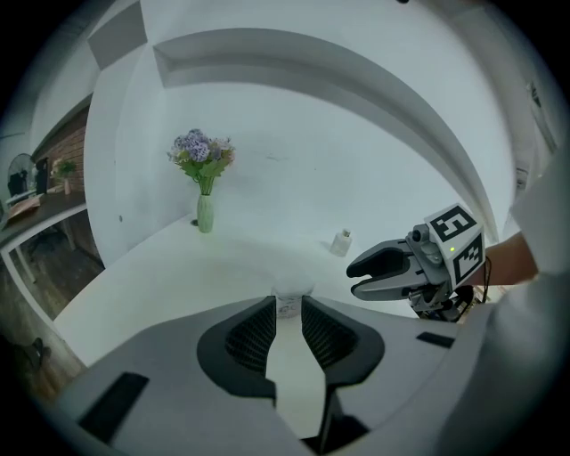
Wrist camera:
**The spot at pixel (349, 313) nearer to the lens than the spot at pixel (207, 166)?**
Yes

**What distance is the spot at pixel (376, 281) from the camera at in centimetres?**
Around 15.4 cm

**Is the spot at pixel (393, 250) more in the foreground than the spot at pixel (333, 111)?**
Yes

